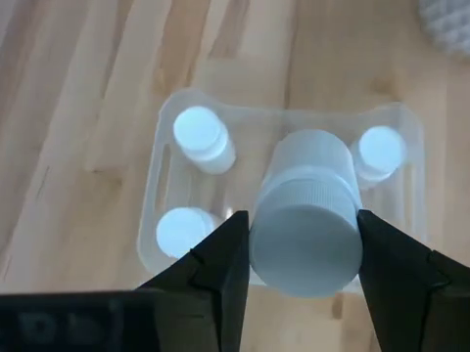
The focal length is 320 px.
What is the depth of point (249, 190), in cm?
30.7
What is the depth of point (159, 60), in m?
0.340
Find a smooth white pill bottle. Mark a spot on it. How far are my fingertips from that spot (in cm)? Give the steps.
Where the fingertips would meet: at (308, 229), depth: about 10.9 cm
Smooth white pill bottle: at (306, 225), depth: about 9.3 cm
Forward = object depth - fingertip depth = 9.3 - 10.9 = -1.6 cm
Right of the fingertips: about -0.2 cm
Down from the fingertips: about -0.4 cm
Straight-line distance = sqrt(forward^2 + right^2 + down^2) = sqrt((-1.6)^2 + (-0.2)^2 + (-0.4)^2) = 1.7 cm
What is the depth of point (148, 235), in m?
0.296
